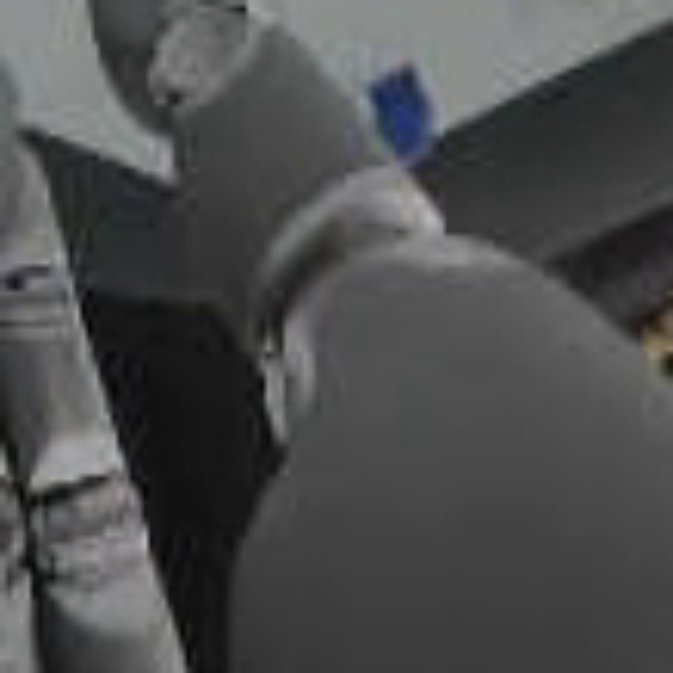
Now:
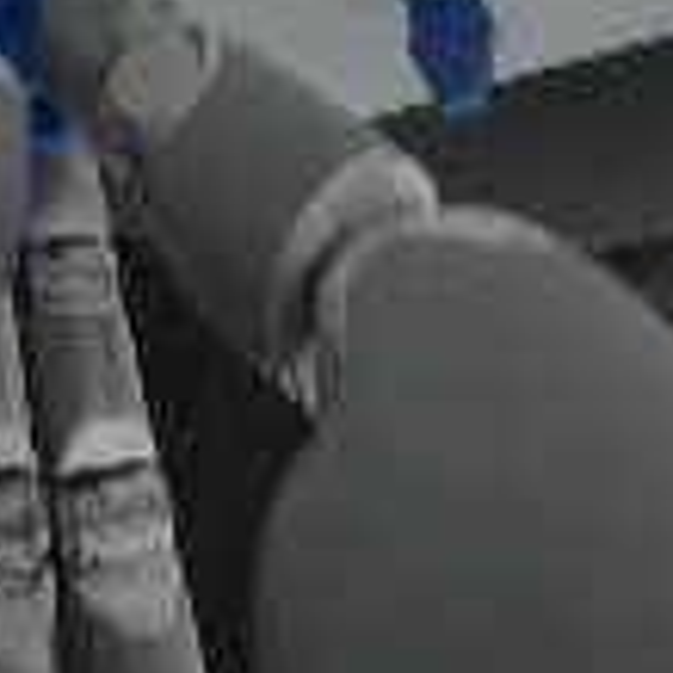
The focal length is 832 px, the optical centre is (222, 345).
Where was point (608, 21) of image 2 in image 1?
[511, 77]
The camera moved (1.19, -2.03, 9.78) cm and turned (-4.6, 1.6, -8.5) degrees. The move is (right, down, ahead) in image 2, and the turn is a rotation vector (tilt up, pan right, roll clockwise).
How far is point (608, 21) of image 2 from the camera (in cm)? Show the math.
Same point in image 1: (511, 77)
Lens distortion: too large to triangulate
Estimated depth ≈ 21.1 cm
